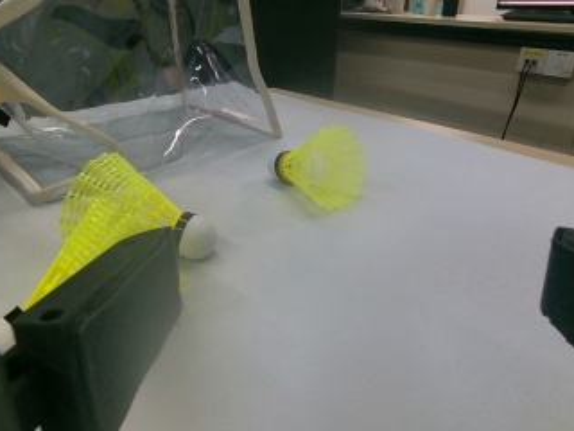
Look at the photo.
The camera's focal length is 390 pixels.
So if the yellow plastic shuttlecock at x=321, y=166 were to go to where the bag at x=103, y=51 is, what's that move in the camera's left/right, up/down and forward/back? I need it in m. left by 0.174 m, up by 0.089 m and back by 0.023 m
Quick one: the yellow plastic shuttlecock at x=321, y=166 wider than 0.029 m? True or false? true
